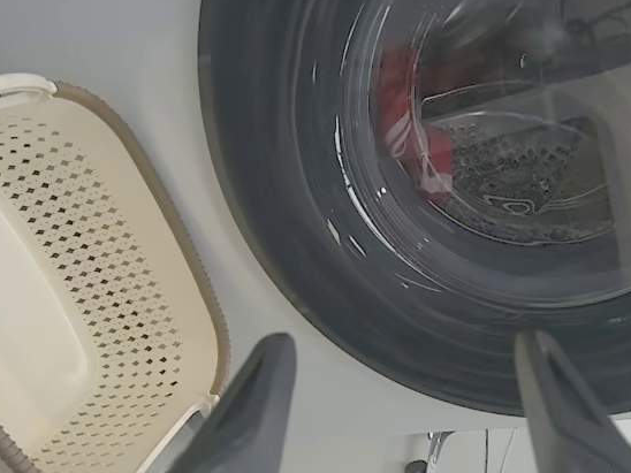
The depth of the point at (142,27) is 45.5 centimeters.
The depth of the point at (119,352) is 54.6 centimeters.
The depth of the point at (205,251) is 53.1 centimeters.
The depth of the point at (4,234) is 48.9 centimeters.
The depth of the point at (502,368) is 44.3 centimeters.
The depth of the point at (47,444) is 50.3 centimeters.
